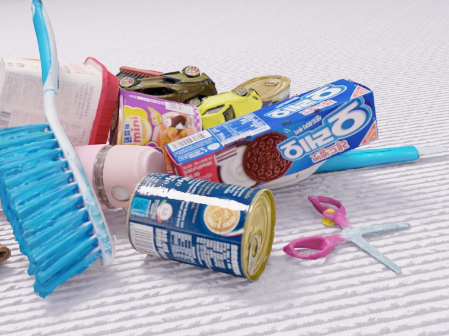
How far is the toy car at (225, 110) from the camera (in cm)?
69.1
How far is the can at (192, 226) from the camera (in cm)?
47.0
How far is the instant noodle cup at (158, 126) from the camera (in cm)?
64.3
